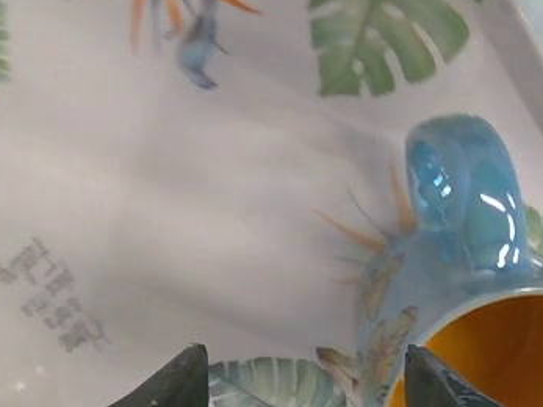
Question: Gripper needs to line up with the tray at pixel x=108, y=129. Right or left?
Answer: left

Question: Toward the mug handle, does the tray at pixel x=108, y=129 need to move up or down in the image?
Answer: down

Question: For a robot that picked up the tray at pixel x=108, y=129, which way would it carry it to reach the mug handle, left or right in the frame?
Answer: right

Question: Compared with the mug handle, is the tray at pixel x=108, y=129 farther from the camera or closer to it?
Answer: farther

